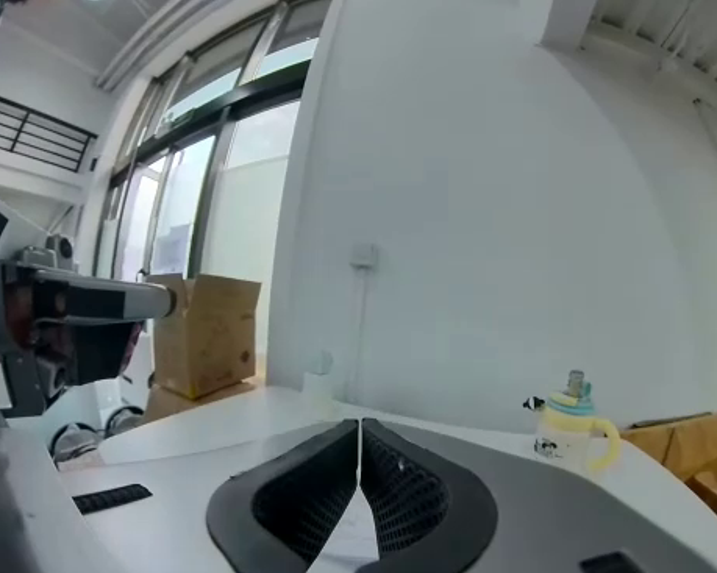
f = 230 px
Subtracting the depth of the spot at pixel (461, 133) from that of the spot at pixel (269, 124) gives 725mm.
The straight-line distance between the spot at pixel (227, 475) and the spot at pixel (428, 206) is 900mm.
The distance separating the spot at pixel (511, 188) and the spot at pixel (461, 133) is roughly 275mm.
